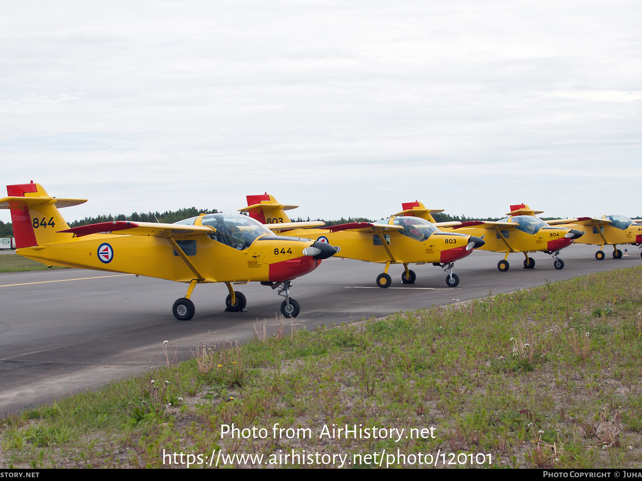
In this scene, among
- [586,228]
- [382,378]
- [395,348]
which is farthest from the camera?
[586,228]

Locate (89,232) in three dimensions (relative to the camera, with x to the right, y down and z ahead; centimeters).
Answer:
(-486, -16, 1137)

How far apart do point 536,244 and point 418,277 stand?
6.48 m

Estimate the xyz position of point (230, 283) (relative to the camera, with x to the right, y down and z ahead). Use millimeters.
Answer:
(-2355, 1116, 14069)

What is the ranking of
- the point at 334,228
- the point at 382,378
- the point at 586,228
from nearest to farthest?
the point at 382,378 < the point at 334,228 < the point at 586,228

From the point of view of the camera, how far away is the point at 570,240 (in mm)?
25264

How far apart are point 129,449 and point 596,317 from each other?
8826 mm

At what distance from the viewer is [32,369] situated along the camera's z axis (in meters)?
8.44

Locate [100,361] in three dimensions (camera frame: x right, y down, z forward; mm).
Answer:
(-3595, 1985, 8865)

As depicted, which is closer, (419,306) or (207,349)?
(207,349)

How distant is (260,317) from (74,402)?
7.38 meters

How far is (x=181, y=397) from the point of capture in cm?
626

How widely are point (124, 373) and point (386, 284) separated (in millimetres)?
12645

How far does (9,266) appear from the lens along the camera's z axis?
124ft

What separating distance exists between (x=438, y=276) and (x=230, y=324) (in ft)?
42.5

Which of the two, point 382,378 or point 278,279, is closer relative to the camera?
point 382,378

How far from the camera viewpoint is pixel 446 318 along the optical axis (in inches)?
412

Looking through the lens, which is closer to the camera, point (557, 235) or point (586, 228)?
point (557, 235)

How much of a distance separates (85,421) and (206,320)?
772cm

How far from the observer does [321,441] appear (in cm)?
486

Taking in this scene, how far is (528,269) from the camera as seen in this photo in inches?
1016

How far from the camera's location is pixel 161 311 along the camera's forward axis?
15032 millimetres

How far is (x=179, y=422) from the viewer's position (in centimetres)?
547
